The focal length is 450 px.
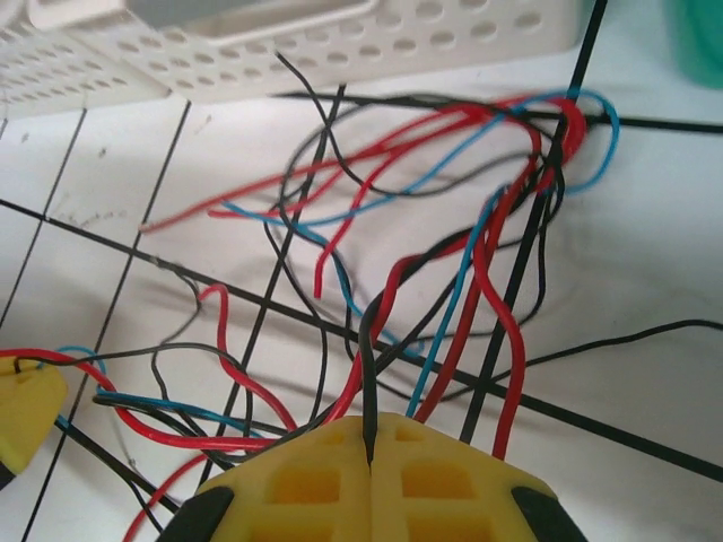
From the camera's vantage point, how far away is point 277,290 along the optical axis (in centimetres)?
19.8

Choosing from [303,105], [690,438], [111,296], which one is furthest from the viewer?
[111,296]

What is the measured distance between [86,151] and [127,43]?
129 millimetres

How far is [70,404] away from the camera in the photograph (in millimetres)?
243

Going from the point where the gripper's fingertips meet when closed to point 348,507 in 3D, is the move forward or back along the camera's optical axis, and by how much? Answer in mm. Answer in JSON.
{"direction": "back", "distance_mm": 34}

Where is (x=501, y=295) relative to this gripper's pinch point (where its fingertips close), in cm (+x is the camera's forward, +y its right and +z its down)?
(6.3, 4.7, -2.8)

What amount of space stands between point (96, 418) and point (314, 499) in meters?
0.21

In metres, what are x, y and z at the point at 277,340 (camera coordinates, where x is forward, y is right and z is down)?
(0.193, -0.036, 0.028)

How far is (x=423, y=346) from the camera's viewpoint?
164mm

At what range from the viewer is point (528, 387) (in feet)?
0.48

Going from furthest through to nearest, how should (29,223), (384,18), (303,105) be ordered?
(29,223), (303,105), (384,18)

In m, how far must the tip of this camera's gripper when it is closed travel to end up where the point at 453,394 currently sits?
0.07

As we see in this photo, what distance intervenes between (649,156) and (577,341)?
65 mm

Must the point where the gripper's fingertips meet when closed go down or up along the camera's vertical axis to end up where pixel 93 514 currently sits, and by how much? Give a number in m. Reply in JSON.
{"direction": "down", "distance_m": 0.083}

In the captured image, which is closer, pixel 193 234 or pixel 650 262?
pixel 650 262

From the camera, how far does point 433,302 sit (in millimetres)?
166

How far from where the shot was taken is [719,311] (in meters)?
0.13

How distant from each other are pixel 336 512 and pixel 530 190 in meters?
0.13

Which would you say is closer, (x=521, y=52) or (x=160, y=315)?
(x=521, y=52)

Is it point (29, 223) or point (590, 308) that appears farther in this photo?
point (29, 223)

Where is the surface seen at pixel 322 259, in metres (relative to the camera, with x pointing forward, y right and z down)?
(0.186, -0.016, -0.007)

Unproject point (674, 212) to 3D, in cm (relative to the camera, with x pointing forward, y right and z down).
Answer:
(13.8, 9.8, -2.0)

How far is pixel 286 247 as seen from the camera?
20.1 centimetres

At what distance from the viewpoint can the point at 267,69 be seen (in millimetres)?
195

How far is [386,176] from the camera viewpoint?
186 mm

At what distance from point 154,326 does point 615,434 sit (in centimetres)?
20.6

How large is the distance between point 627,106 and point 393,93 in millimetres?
90
